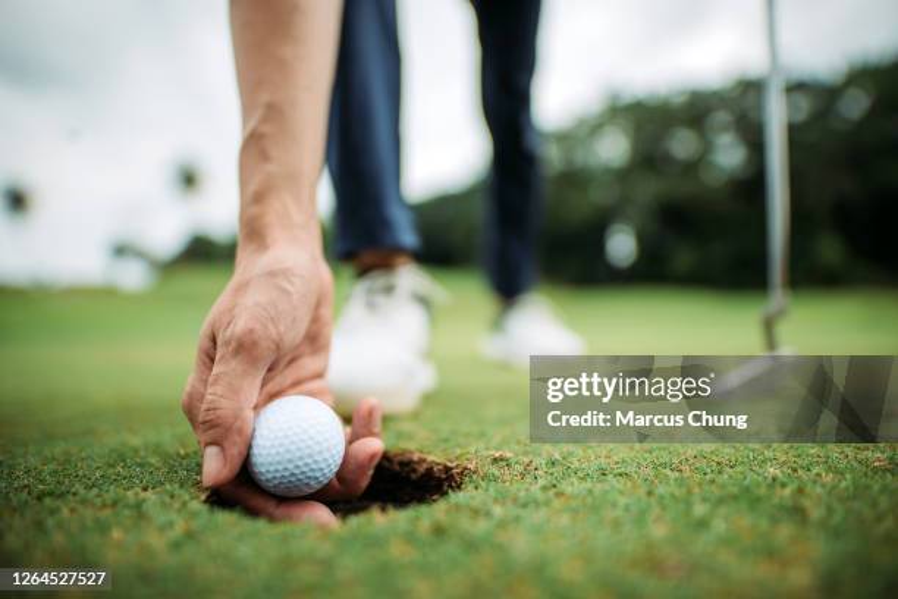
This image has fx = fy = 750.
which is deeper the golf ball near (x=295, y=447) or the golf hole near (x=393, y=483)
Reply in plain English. Of the golf ball near (x=295, y=447) and the golf hole near (x=393, y=483), the camera is farther from the golf hole.
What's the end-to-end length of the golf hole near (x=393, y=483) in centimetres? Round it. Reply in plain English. The estimate for the length of the golf hole near (x=393, y=483) is 11 centimetres.
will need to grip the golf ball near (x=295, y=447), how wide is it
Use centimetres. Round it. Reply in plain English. The breadth of the golf ball near (x=295, y=447) is about 4 centimetres.
